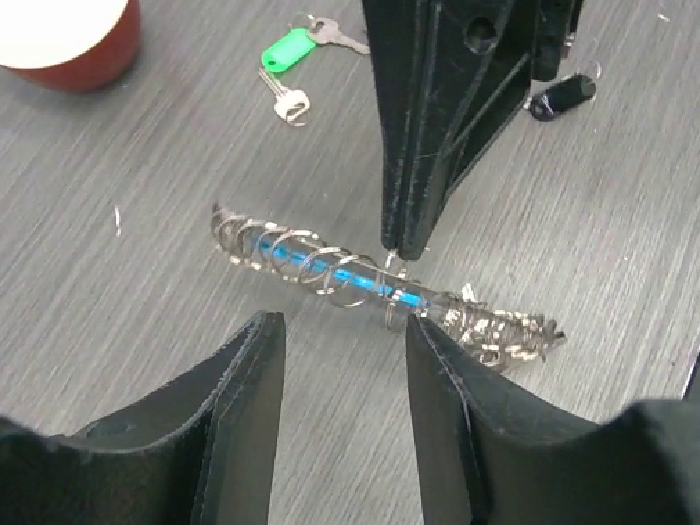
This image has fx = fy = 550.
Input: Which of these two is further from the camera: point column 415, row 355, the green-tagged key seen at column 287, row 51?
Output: the green-tagged key seen at column 287, row 51
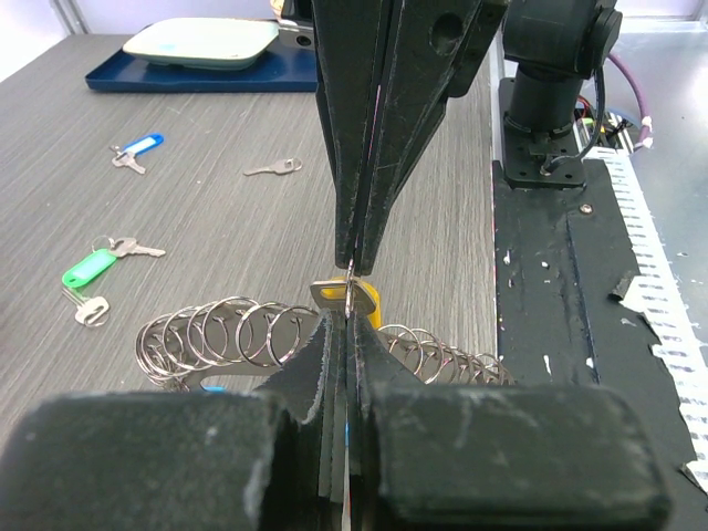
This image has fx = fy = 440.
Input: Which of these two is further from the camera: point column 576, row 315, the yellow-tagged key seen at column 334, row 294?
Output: point column 576, row 315
